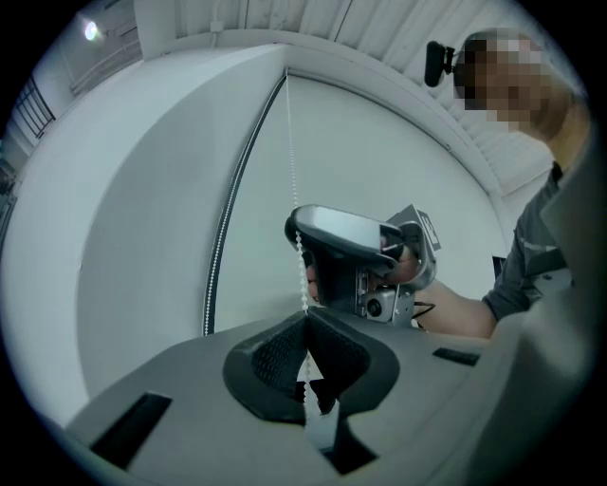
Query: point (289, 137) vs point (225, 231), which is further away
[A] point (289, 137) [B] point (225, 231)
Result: [A]
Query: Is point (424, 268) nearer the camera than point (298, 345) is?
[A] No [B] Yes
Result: [A]
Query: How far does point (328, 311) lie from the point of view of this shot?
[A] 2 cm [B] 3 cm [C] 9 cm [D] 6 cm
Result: [C]
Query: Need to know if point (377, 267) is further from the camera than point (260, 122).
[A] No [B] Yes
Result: [A]
